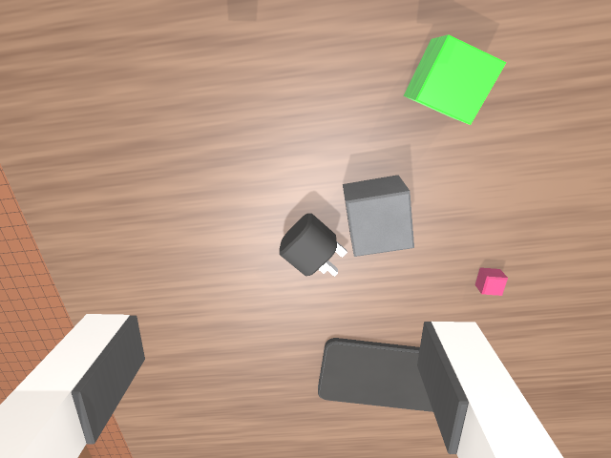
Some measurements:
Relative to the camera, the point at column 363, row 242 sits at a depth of 27.0 centimeters.
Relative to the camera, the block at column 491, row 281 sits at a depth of 30.9 centimeters.
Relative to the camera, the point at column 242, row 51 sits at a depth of 26.4 centimeters.
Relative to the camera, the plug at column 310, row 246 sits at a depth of 28.0 centimeters.
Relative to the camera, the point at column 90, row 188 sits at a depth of 30.9 centimeters.
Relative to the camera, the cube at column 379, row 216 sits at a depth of 26.2 centimeters.
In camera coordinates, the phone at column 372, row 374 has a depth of 36.6 centimeters.
